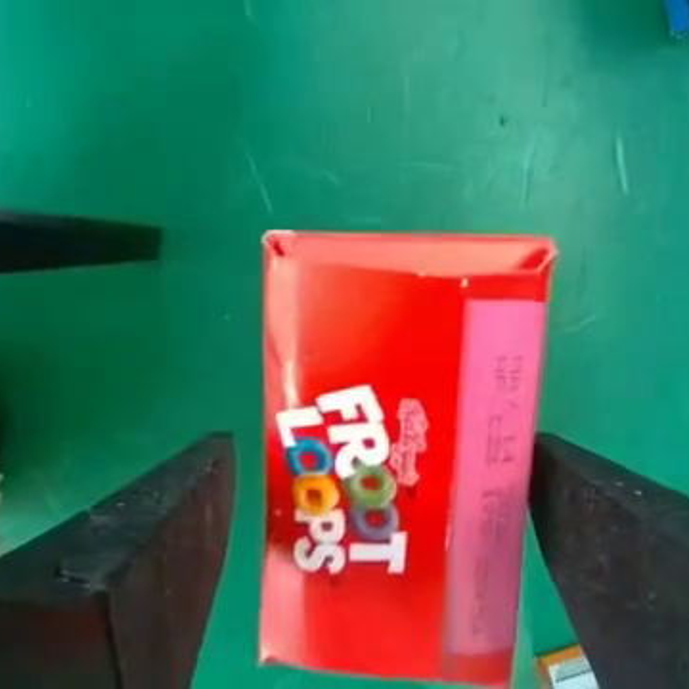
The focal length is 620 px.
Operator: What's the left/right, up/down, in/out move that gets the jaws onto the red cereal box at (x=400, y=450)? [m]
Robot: right: 0.00, up: 0.01 and back: 0.01
